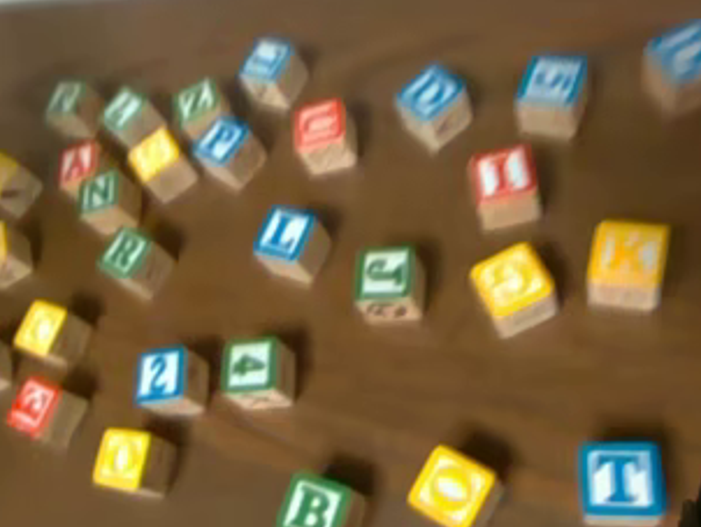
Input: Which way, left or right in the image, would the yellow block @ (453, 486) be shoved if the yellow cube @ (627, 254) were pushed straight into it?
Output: Left.
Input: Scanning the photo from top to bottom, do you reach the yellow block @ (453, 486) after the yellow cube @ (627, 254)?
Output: Yes.
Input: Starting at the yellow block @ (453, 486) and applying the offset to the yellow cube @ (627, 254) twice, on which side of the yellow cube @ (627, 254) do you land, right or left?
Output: Right.
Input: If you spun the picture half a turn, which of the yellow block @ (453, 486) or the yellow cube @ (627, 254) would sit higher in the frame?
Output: The yellow block.
